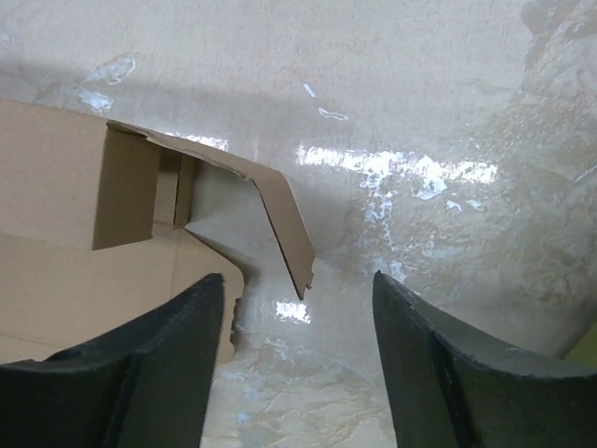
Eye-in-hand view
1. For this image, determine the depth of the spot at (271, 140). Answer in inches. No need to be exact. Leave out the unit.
9
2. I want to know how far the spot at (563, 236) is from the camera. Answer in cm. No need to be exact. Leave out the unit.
22
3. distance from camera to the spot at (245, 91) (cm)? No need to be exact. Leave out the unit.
23
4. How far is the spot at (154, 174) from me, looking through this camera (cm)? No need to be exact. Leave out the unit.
19
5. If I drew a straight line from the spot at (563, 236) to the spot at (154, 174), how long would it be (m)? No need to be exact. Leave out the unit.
0.22
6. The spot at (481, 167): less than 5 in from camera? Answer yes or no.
No
